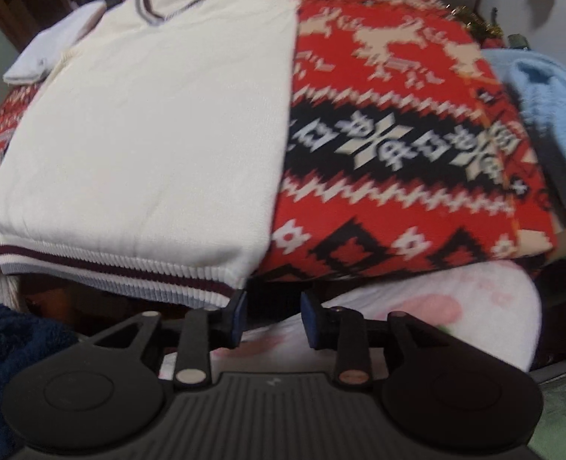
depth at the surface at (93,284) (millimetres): 214
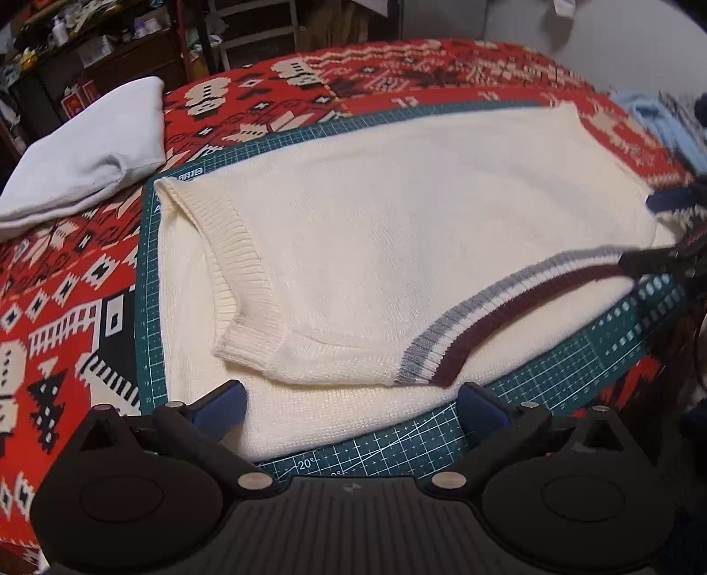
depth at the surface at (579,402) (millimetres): 148
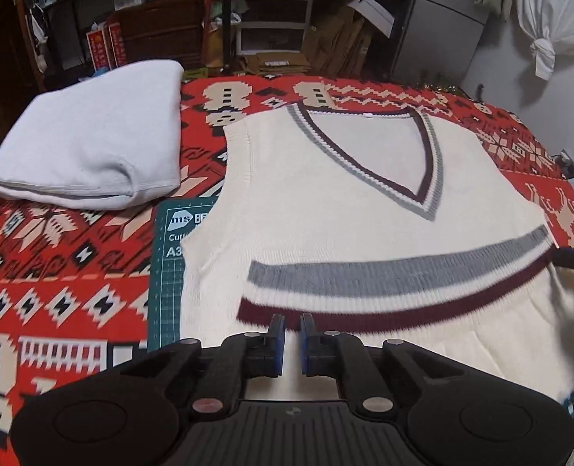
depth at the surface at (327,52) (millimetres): 1409
